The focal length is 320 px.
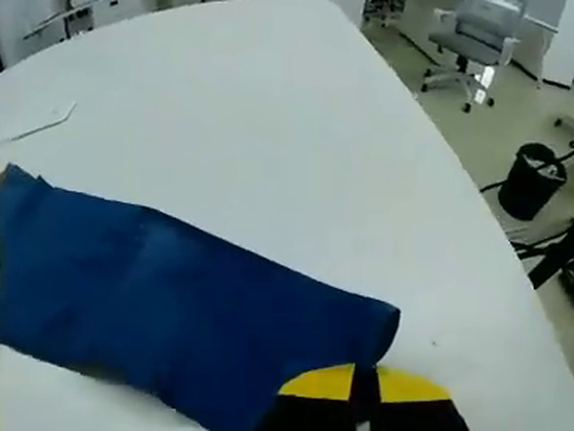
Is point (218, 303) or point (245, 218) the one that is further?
point (245, 218)

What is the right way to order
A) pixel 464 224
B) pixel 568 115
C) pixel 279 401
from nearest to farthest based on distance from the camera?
pixel 279 401, pixel 464 224, pixel 568 115

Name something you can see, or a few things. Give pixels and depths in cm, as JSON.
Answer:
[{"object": "office chair", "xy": [468, 38], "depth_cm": 175.3}, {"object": "blue sleeve", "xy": [166, 299], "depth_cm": 16.5}, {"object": "table", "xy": [282, 103], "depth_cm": 33.0}, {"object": "black bin", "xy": [528, 179], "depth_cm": 106.9}]

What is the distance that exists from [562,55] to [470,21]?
1.876m

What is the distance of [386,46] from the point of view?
99.52 inches

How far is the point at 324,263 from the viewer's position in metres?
0.197

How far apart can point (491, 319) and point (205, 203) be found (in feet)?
0.713

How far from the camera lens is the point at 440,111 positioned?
178.6 centimetres

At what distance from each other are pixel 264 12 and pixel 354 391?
2.478 ft

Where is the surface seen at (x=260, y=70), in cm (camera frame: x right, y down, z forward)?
(-4.3, -19.2, 39.1)

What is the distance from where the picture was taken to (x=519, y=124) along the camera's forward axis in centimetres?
176.6

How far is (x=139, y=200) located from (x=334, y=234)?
6.26 inches

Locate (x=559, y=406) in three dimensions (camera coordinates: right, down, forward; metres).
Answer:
(0.161, 0.124, 0.113)

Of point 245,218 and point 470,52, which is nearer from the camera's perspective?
point 245,218

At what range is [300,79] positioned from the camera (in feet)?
1.214

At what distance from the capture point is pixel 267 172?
0.255m

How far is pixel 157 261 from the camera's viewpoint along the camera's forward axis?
181mm

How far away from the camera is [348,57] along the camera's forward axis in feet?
1.404
